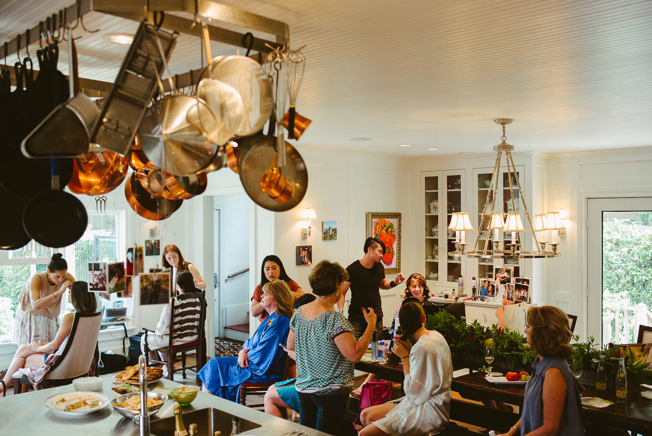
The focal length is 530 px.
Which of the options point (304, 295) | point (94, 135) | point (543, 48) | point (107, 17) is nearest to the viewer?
point (94, 135)

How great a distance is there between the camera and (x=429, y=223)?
25.5 feet

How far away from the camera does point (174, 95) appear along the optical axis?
5.23 feet

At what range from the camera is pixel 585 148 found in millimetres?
6406

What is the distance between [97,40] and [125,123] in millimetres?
1216

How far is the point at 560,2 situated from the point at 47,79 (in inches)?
73.3

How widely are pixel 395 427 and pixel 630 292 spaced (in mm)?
4752

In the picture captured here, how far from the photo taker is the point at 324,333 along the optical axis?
10.2 feet

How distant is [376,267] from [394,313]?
2.44 meters

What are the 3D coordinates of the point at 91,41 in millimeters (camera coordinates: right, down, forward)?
(-1094, -823, 2490)

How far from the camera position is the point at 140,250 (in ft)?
6.00

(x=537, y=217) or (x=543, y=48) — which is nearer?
(x=543, y=48)

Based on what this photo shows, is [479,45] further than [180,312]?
No

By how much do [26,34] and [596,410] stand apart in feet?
10.9

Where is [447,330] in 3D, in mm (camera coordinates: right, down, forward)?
(933, 863, 4121)

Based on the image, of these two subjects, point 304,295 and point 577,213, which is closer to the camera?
point 304,295

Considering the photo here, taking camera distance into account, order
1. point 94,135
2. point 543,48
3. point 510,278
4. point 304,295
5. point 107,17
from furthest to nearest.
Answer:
point 510,278 > point 304,295 > point 543,48 > point 107,17 > point 94,135

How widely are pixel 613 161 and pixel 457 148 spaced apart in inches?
74.9

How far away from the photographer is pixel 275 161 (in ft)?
6.25

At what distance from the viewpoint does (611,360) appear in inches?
134

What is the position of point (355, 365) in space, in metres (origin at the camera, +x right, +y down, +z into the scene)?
(0.24, 1.18, 4.29)

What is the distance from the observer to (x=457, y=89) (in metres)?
3.46

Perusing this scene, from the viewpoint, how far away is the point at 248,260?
857 centimetres
